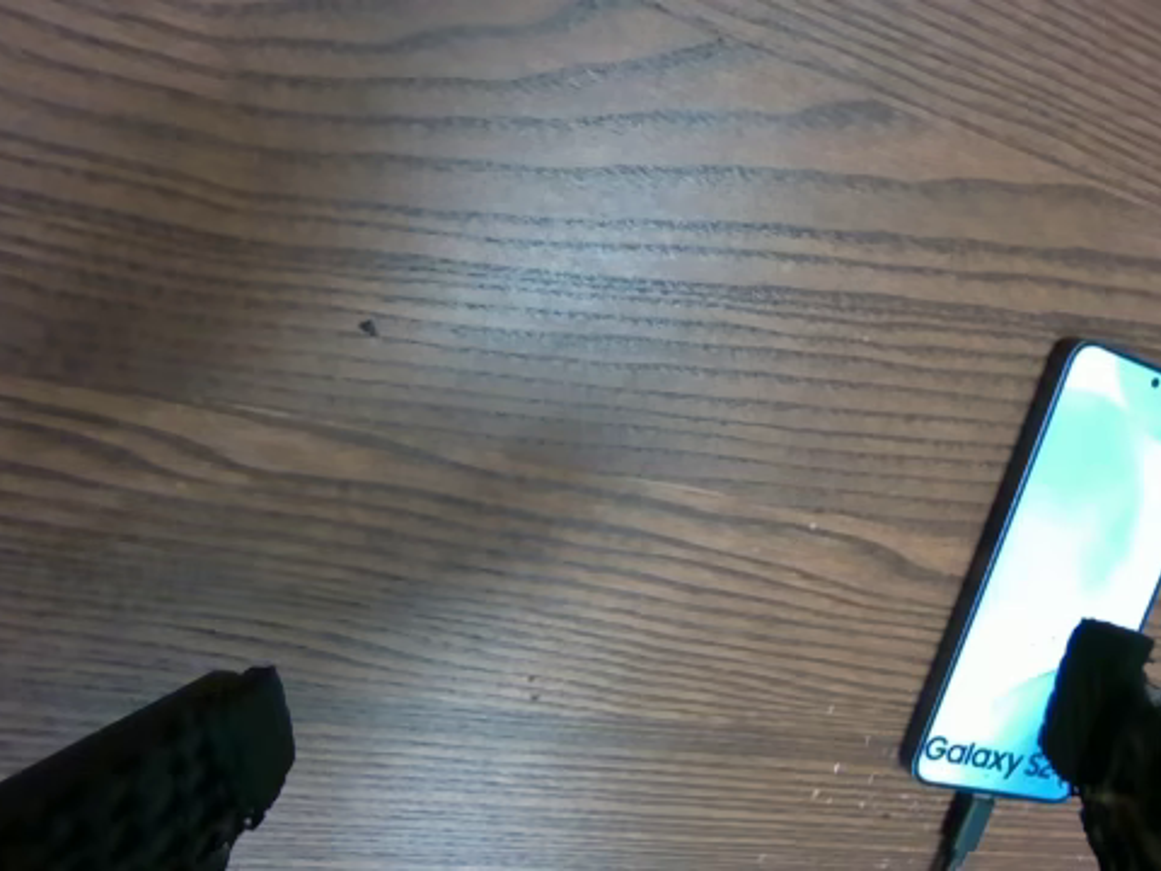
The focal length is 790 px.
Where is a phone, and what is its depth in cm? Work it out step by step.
Position in the image: (1121, 431)
Edges: (975, 789), (1149, 363)
Size in the image = √((1149 − 975)² + (789 − 363)²) = 460 px
True size ≈ 15.5 cm
Depth = focal length × true size / size in the image = 790 × 15.5 / 460 = 26.6 cm
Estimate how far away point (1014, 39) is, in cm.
22.6
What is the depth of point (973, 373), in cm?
24.5
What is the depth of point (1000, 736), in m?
0.269
